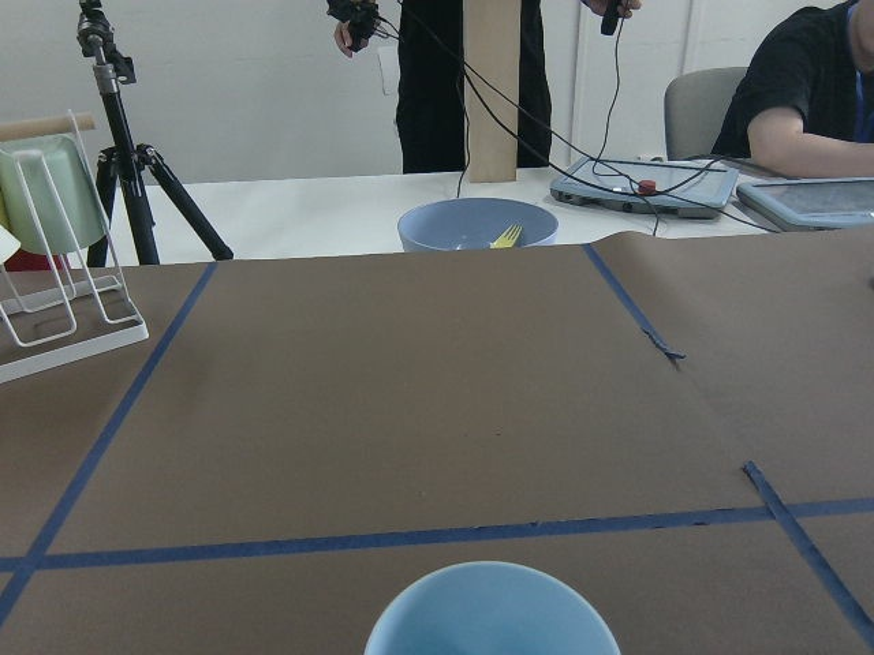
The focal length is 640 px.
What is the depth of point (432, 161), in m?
1.599
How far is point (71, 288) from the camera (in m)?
0.575
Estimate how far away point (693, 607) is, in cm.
29.6
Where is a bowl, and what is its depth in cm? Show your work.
Position in the image: (462, 224)
Edge pixels: (398, 226), (556, 220)
Apparent size = sqrt((556 - 398)^2 + (226 - 220)^2) = 158 px
True size ≈ 19.6 cm
Distance = focal length * true size / apparent size = 640 * 19.6 / 158 = 79.4 cm
